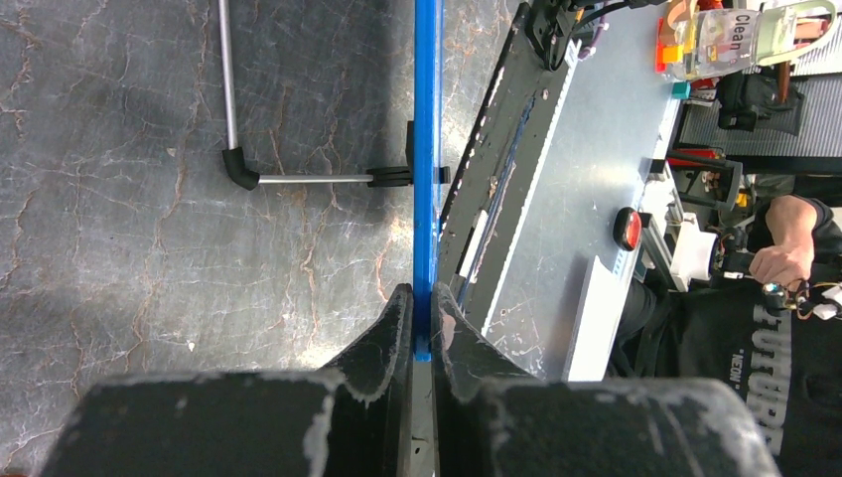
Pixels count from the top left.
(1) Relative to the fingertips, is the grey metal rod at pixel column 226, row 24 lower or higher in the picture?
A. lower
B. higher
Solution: B
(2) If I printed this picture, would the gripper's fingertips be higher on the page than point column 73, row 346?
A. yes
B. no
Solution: A
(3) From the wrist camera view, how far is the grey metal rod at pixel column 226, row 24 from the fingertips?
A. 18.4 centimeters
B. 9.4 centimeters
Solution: A
